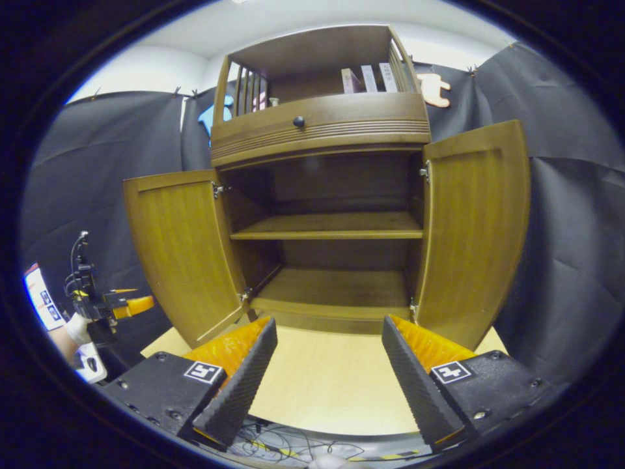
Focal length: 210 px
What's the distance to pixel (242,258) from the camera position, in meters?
around 0.692 meters
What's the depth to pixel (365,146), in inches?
around 15.9 inches
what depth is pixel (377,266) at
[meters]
around 0.880 meters
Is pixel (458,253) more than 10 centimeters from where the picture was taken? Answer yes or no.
yes
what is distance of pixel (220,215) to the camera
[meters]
around 0.586 meters
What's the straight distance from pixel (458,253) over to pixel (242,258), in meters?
around 0.638 meters
